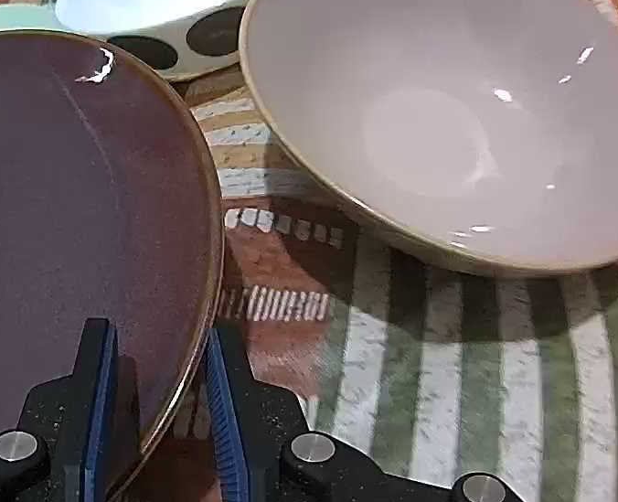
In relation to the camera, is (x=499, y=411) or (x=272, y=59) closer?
(x=499, y=411)

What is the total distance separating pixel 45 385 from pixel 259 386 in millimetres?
37

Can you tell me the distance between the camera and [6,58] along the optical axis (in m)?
0.168

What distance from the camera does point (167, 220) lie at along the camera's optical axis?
141mm

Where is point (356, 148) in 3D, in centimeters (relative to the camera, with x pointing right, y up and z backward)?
(1.9, 3.8, -21.2)

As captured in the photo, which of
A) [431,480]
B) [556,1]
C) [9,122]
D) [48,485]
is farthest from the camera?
[556,1]

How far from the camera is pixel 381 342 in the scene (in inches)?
6.62

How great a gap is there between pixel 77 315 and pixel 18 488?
74 mm

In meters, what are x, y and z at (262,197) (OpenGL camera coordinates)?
(-0.017, 0.019, -0.204)

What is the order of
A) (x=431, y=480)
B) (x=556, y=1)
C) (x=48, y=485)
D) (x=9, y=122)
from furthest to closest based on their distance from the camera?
(x=556, y=1) > (x=9, y=122) > (x=431, y=480) > (x=48, y=485)

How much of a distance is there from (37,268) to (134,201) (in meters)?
0.034

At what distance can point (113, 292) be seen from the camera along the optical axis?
0.443 ft

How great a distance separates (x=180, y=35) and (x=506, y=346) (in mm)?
179

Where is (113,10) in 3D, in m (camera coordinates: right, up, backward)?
(-0.105, 0.136, -0.284)

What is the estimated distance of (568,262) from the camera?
0.451 ft

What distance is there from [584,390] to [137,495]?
13.3cm

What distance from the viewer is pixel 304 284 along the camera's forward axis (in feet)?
0.600

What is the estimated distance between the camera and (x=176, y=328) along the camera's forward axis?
4.90 inches

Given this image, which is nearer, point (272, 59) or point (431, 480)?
point (431, 480)

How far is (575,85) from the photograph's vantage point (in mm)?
203

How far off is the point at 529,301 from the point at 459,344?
0.028 meters

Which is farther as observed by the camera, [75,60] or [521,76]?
[521,76]

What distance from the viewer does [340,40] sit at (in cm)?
21.0
